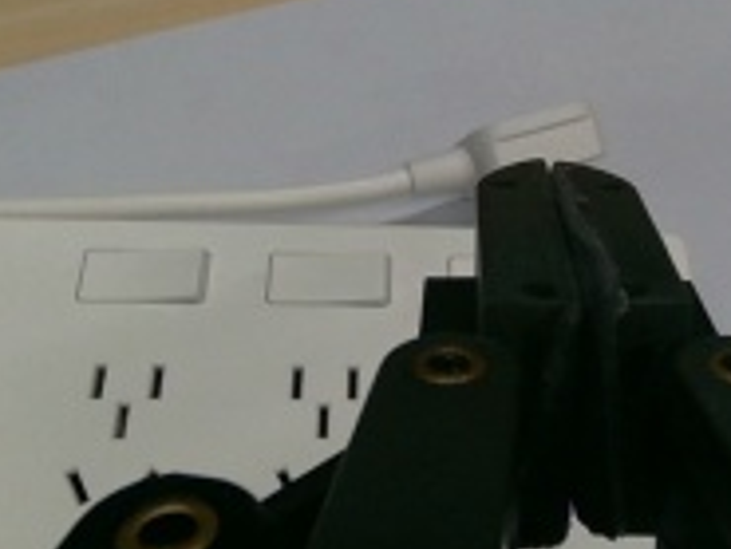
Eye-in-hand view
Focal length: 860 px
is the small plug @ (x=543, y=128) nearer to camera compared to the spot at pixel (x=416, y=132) yes
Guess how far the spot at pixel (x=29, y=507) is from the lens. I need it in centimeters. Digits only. 19.3
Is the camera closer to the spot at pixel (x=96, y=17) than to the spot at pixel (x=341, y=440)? no
